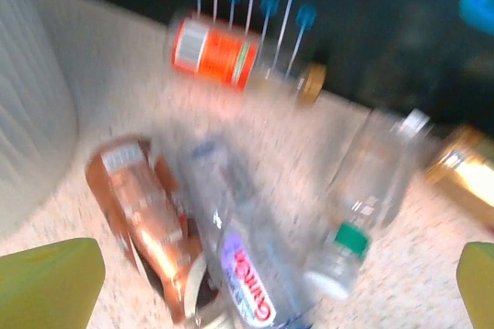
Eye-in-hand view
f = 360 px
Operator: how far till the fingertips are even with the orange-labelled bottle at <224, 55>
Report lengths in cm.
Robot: About 26.3 cm
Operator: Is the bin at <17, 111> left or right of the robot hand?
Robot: Left
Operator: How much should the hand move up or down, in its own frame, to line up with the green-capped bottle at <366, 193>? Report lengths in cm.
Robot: Down: 10.6 cm
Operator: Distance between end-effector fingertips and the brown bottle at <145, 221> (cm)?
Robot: About 18.0 cm
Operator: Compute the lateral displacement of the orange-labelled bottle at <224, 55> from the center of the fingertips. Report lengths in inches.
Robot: Left: 2.1 in
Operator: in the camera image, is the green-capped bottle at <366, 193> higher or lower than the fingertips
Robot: Higher
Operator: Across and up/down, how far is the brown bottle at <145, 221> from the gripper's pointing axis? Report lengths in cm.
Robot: Left: 9.2 cm, then down: 9.7 cm
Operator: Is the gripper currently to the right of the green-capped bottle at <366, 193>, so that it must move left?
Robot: No
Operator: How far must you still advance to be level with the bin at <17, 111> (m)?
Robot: About 0.132 m
